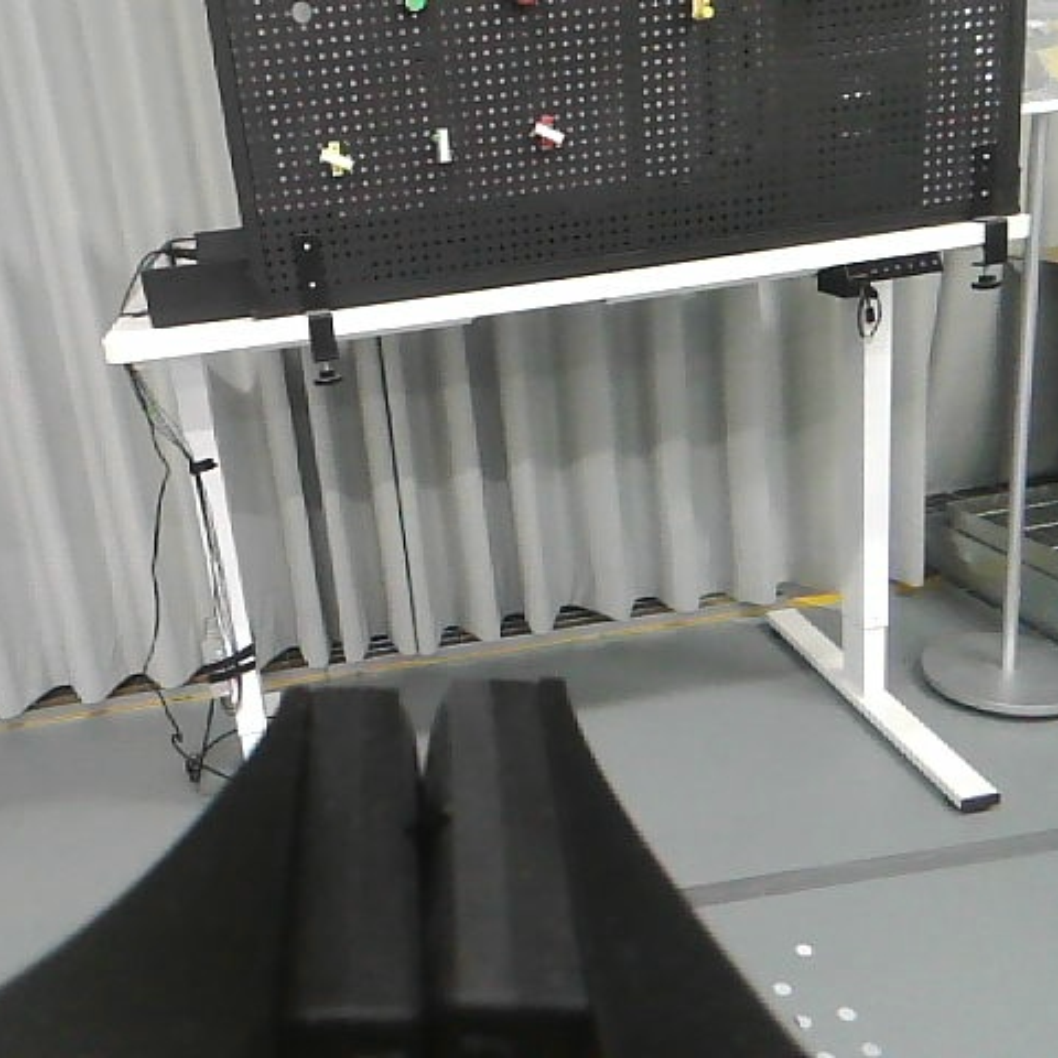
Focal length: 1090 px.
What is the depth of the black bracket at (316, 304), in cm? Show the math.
Real span ≈ 17.6 cm
Edge pixels: (304, 235), (330, 383)
Span in pixels = √((330 − 304)² + (383 − 235)²) = 150 px
Depth = focal length × real span ÷ span in pixels = 1090 × 17.6 ÷ 150 = 127.9 cm
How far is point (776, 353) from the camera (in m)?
2.110
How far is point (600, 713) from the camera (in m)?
1.946
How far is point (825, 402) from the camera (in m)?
2.163
